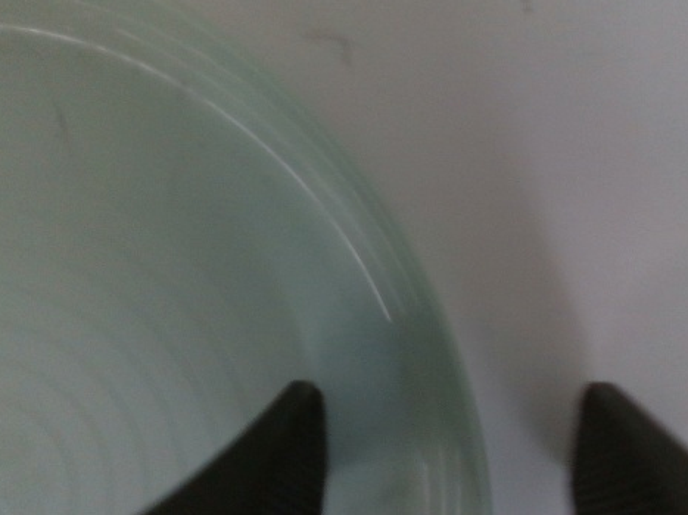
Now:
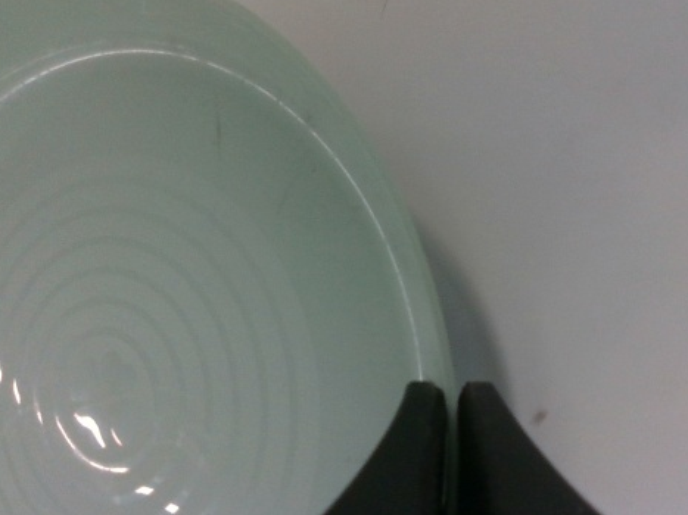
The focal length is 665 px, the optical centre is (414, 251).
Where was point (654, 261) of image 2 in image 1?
out of view
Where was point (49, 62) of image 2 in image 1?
out of view
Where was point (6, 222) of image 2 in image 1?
out of view
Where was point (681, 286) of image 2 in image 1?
out of view
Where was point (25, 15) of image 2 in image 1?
out of view
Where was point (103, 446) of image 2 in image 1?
out of view
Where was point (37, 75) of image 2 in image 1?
out of view
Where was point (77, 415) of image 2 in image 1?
out of view
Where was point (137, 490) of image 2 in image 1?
out of view
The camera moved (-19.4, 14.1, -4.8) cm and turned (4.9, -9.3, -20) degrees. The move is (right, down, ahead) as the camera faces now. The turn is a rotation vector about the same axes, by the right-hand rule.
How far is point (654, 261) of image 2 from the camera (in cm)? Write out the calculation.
Same point in image 1: out of view, so can't triangulate
Estimated depth ~ 19.7 cm
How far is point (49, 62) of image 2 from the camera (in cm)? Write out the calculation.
Same point in image 1: out of view, so can't triangulate
Estimated depth ~ 17.3 cm
